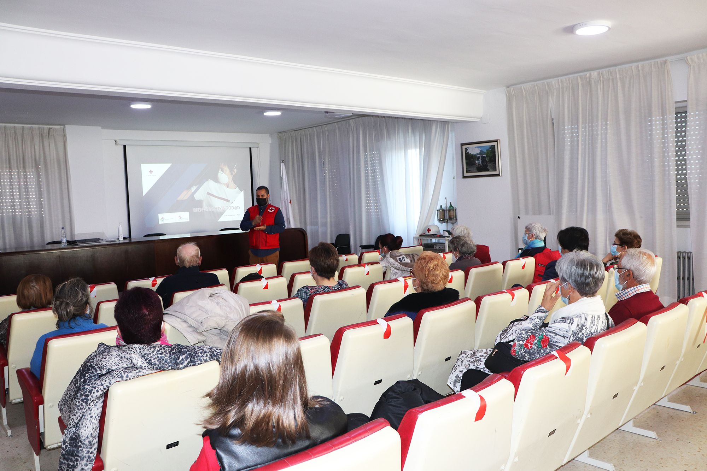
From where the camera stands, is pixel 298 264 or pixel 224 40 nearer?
pixel 224 40

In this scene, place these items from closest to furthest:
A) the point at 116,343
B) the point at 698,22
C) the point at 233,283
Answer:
the point at 116,343 → the point at 698,22 → the point at 233,283

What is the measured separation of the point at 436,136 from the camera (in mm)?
8391

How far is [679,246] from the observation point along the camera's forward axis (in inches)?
239

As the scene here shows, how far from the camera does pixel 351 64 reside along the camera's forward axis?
5.60 m

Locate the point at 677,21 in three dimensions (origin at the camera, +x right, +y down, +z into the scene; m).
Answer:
(2.88, -1.91, 4.45)

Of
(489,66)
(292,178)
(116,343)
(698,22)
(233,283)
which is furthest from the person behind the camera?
(292,178)

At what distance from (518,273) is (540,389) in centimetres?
291

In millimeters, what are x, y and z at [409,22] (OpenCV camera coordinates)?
(466, -1780, 4188)

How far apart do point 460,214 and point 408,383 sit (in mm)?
6307

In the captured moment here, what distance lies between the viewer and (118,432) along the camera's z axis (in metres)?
1.87

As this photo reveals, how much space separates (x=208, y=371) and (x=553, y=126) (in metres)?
6.19

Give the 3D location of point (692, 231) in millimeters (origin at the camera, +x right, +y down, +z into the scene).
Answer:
(3862, -48, 5699)

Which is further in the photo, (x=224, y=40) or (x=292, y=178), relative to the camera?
(x=292, y=178)

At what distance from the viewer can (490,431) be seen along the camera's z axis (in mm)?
1690

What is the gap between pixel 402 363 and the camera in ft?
8.83

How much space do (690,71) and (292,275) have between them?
16.3 feet

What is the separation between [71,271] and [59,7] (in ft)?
14.3

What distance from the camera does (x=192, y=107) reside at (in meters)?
7.85

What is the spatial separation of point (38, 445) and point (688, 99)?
22.1 ft

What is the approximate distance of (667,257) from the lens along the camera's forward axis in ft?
19.2

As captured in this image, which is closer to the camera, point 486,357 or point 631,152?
point 486,357

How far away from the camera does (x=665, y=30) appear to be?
4.73 meters
